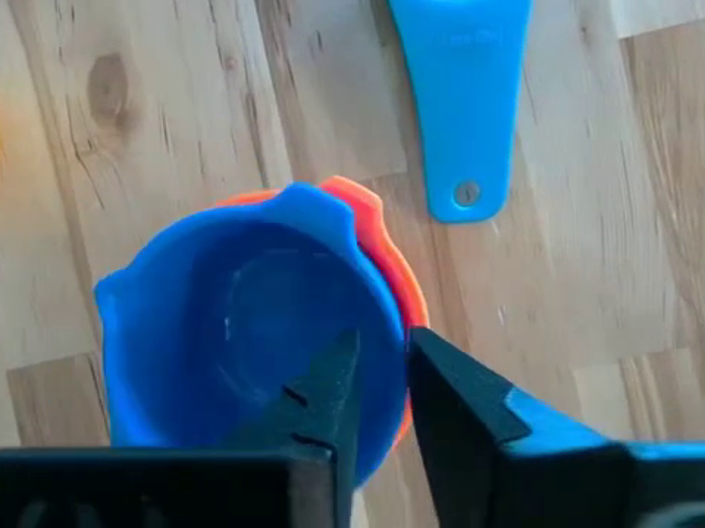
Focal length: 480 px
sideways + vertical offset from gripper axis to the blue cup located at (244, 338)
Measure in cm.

The gripper should go 4.4 centimeters left and 2.3 centimeters down.

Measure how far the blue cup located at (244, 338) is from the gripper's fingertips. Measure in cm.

The gap is 6.7 centimeters.

